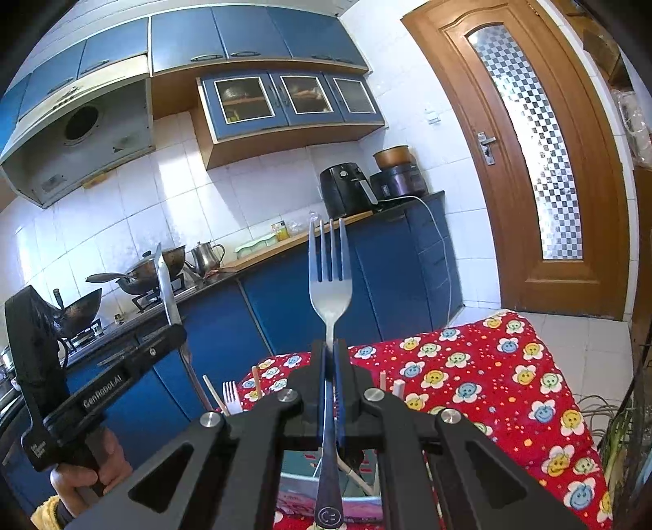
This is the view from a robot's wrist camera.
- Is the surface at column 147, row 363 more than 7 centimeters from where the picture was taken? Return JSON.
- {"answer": true}
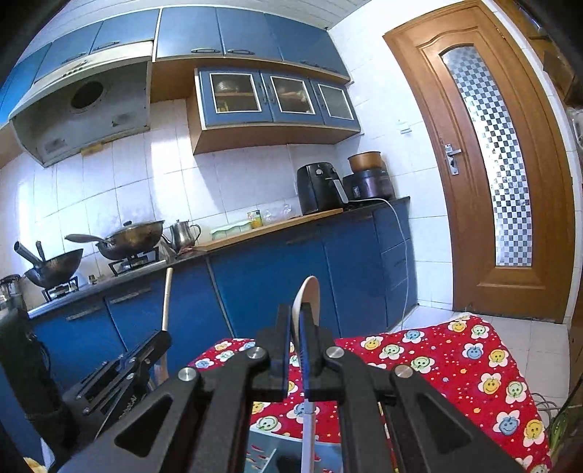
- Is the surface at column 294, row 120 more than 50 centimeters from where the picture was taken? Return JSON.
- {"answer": true}
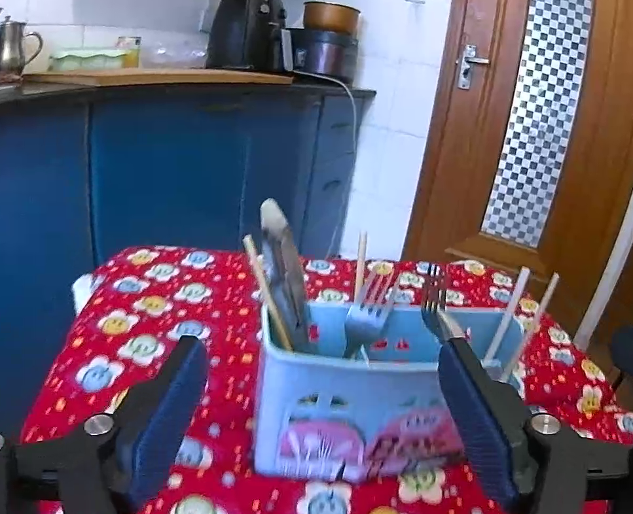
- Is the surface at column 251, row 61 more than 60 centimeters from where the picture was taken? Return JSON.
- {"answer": true}
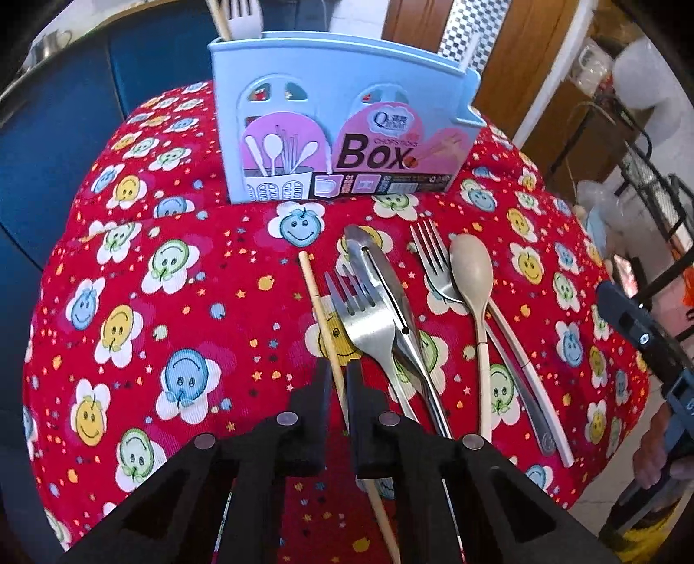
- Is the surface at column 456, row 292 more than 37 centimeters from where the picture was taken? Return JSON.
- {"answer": false}
